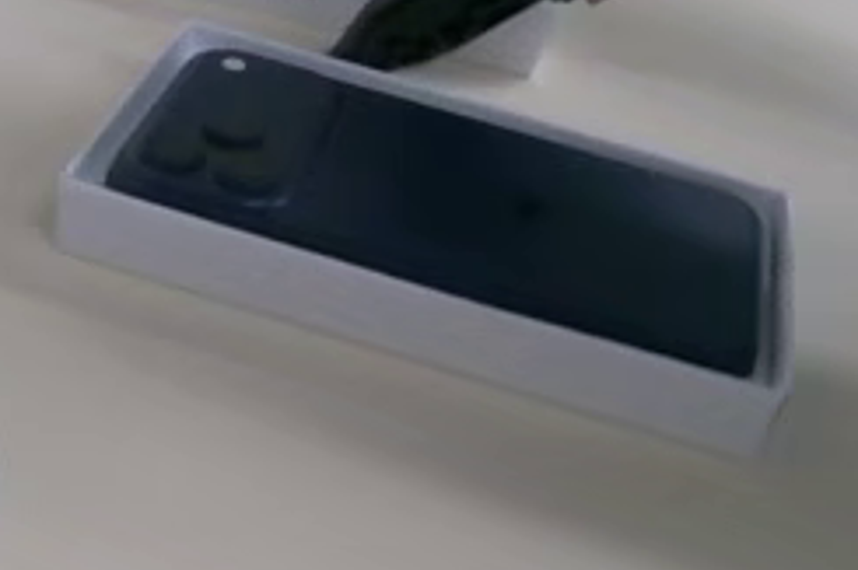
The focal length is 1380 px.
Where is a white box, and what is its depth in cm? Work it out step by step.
Location: (656, 393)
Edge pixels: (107, 126), (793, 337)
Size in pixels = √((793 - 107)² + (337 - 126)²) = 718 px
True size ≈ 16.5 cm
Depth = focal length · true size / size in pixels = 1380 · 16.5 / 718 = 31.7 cm
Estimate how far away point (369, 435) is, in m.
0.284
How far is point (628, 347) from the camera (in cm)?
29.8
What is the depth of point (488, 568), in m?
0.262
